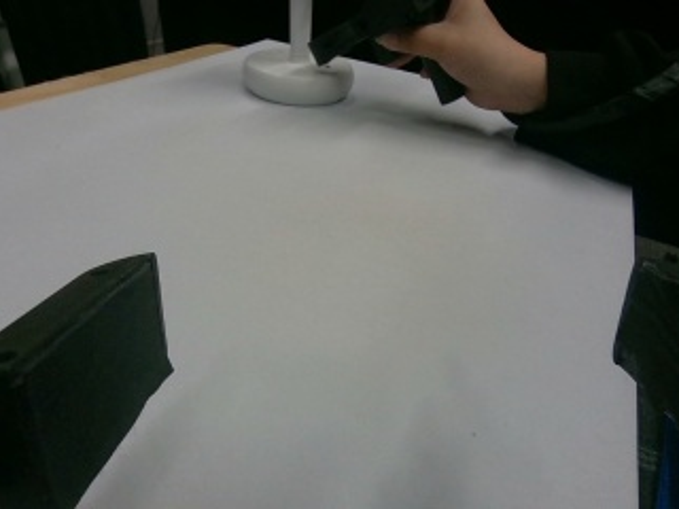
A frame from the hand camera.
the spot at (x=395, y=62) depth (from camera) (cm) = 44.8
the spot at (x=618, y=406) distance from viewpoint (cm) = 19.9
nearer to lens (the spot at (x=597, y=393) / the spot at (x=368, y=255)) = spot at (x=597, y=393)
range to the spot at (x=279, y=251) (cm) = 27.0
